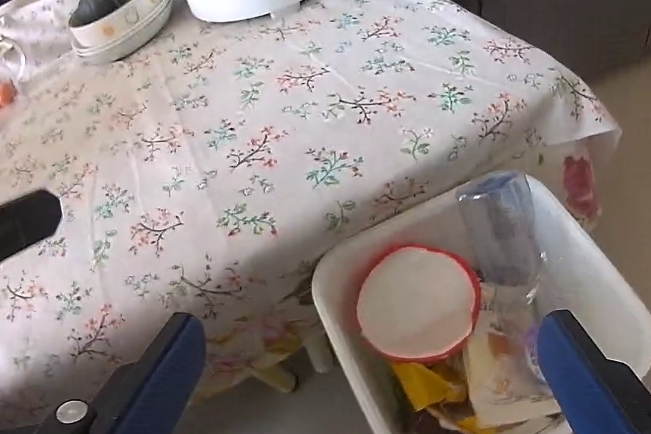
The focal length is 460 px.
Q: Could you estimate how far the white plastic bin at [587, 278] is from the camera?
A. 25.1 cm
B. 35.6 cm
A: B
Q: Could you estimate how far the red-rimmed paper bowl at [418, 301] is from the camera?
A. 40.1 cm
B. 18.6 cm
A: A
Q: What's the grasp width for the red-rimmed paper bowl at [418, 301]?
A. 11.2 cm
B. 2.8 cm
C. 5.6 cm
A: A
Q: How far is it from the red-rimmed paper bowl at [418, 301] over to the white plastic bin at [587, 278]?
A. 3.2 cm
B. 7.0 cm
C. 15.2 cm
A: C
